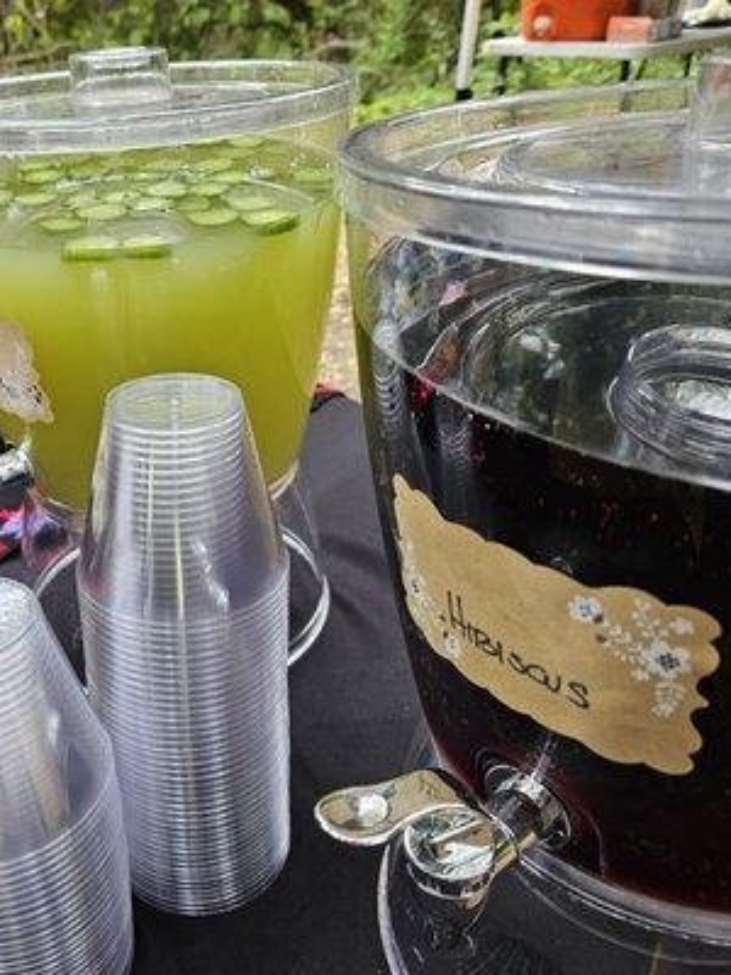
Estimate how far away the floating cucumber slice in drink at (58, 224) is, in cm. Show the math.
Edge pixels: (38, 224), (85, 223)
True size ≈ 2.3 cm
Size in pixels = √((85 - 38)² + (224 - 223)²) = 47 px
Focal length ≈ 980 px
Distance from the camera = focal length · true size / size in pixels = 980 · 2.3 / 47 = 48.0 cm
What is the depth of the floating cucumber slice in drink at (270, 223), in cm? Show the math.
Edge pixels: (244, 225), (300, 218)
True size ≈ 2.8 cm
Size in pixels = √((300 - 244)² + (225 - 218)²) = 56 px
Distance from the camera = focal length · true size / size in pixels = 980 · 2.8 / 56 = 49.0 cm
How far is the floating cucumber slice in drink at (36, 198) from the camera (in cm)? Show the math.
Edge pixels: (13, 203), (55, 196)
True size ≈ 2.3 cm
Size in pixels = √((55 - 13)² + (203 - 196)²) = 43 px
Distance from the camera = focal length · true size / size in pixels = 980 · 2.3 / 43 = 52.4 cm
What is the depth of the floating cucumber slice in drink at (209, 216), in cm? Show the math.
Edge pixels: (187, 218), (238, 215)
True size ≈ 2.5 cm
Size in pixels = √((238 - 187)² + (218 - 215)²) = 51 px
Distance from the camera = focal length · true size / size in pixels = 980 · 2.5 / 51 = 48.0 cm
